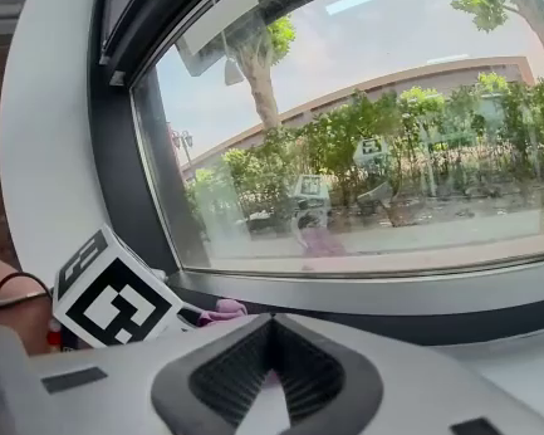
1. Estimate the camera's range to the spot at (x=200, y=118). Use a full sentence.
From the viewpoint of this photo, the spot at (x=200, y=118) is 37.8 cm away.
2. What distance is the spot at (x=441, y=147) from the camera at? Use a full sentence.
The distance from the camera to the spot at (x=441, y=147) comes out to 18.0 cm.
3. Compute the depth of the spot at (x=259, y=239) in camera coordinates. Use a full sentence.
The spot at (x=259, y=239) is at a depth of 36.4 cm.
4. What distance separates the spot at (x=381, y=83) from the camera? Use a full sentence.
From the viewpoint of this photo, the spot at (x=381, y=83) is 20.2 cm away.
5. I need the actual distance from the spot at (x=250, y=60) to the spot at (x=243, y=269), not the on-screen one. Use a full sentence.
The distance separating the spot at (x=250, y=60) and the spot at (x=243, y=269) is roughly 41.1 cm.
